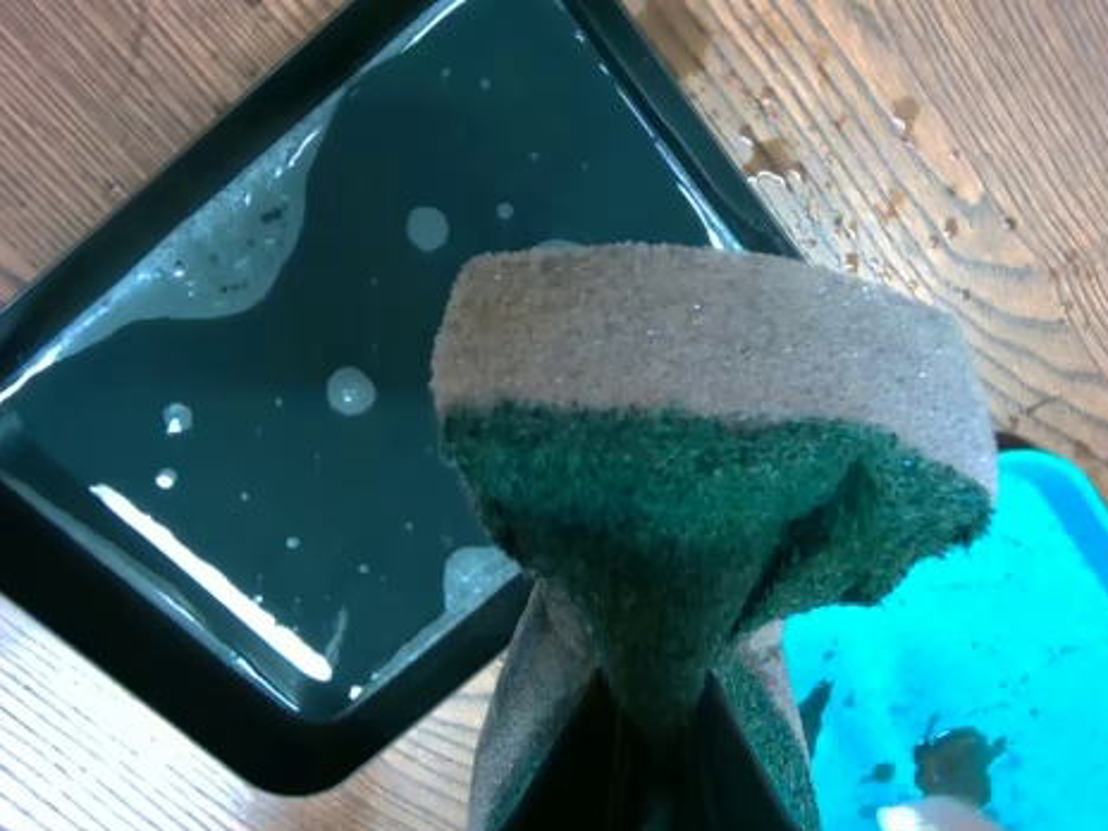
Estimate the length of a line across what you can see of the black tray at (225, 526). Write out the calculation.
Actual span ≈ 26.8 cm
Edges: (69, 638), (683, 100)
Apparent span = √((683 − 69)² + (638 − 100)²) = 816 px
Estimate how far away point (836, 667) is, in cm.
34.6
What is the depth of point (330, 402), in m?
0.280
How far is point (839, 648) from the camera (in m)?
0.344
